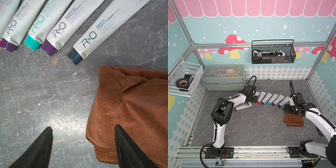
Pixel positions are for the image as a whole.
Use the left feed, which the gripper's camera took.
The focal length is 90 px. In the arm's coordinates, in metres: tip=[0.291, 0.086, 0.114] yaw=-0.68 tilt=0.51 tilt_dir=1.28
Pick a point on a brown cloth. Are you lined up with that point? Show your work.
Brown cloth: at (146, 104)
Going straight down, the gripper lands at: (93, 111)
Offset right in the image: about 0.089 m
Offset up in the image: about 0.017 m
Image right, in the arm's axes = (cos(yaw), sin(yaw)) = (cos(-0.68), sin(-0.68)) = (0.778, -0.629)
Image up, in the arm's axes = (-sin(yaw), cos(yaw)) = (0.629, 0.778)
Move = offset right * image right + offset up * image up = 0.089 * (0.778, -0.629) + 0.017 * (0.629, 0.778) = (0.080, -0.043) m
New position = tip + move = (0.291, 0.086) + (0.080, -0.043) = (0.371, 0.043) m
Length of the move = sqrt(0.080^2 + (-0.043)^2) = 0.091 m
Lined up (within 0.02 m)? 0.091 >= 0.02, so no
